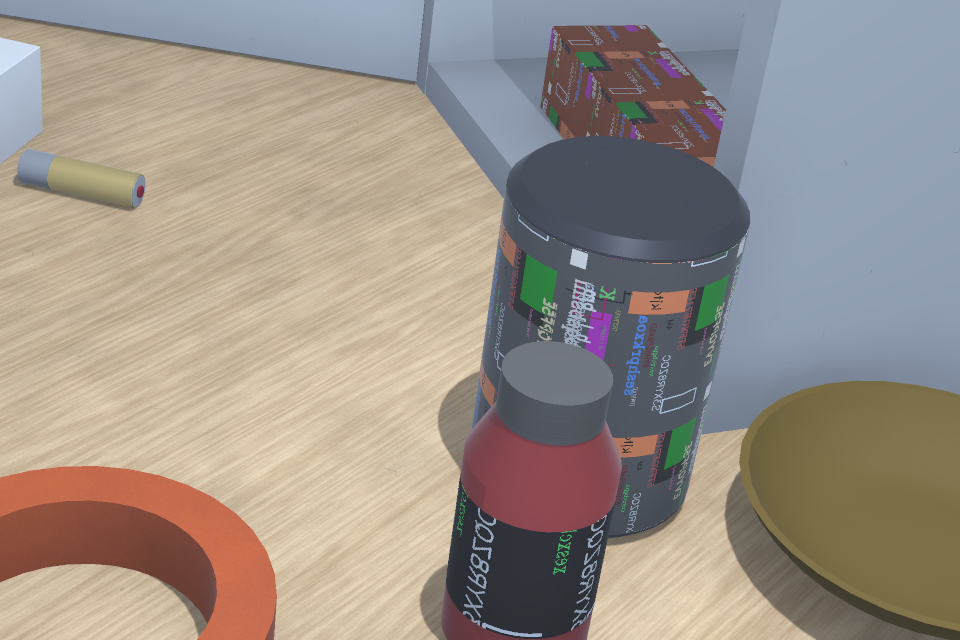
the battery at pixel (81, 178) depth estimate:
654 millimeters
front-most of the surface at (450, 492), the surface at (467, 59):
The surface at (450, 492)
depth reading for the surface at (772, 233):
532 millimeters
depth reading for the surface at (748, 614):
495 millimeters
the bottle at pixel (534, 501) z-depth:
427 millimeters
Euclidean the can at pixel (622, 295)–the bottle at pixel (534, 501):
70 millimeters
estimated depth of the can at pixel (622, 295):
463 millimeters
depth reading for the surface at (151, 370):
566 millimeters
